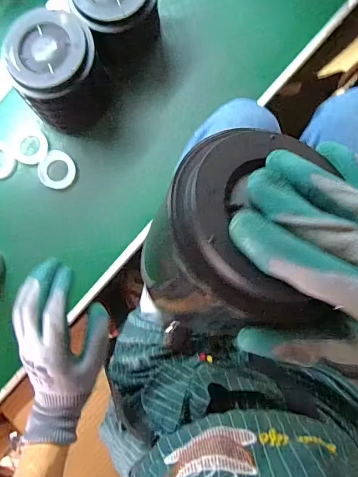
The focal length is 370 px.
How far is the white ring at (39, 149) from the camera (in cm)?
60.2
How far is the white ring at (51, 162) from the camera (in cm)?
59.6
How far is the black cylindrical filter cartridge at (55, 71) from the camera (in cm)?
53.6
